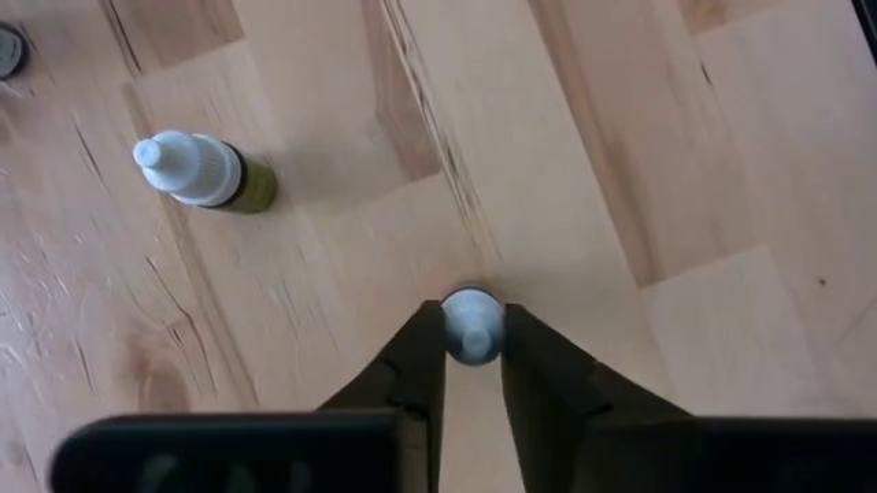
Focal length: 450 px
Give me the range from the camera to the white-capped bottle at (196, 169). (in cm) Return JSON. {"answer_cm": 10.2}
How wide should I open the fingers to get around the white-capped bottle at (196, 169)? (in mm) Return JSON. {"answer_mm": 18}
